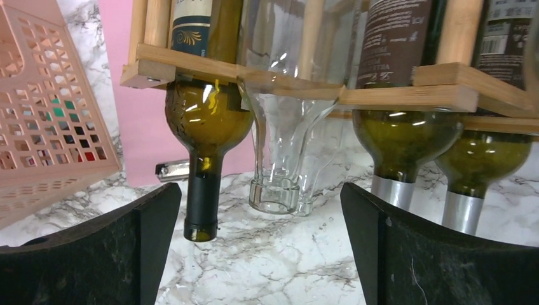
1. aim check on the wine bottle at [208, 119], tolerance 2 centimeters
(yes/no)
No.
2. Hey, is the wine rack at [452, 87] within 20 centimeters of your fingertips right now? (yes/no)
Yes.
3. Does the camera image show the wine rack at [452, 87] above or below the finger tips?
Above.
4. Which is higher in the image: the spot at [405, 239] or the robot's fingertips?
The robot's fingertips.
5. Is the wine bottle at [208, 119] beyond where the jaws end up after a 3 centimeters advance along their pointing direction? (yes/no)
Yes.
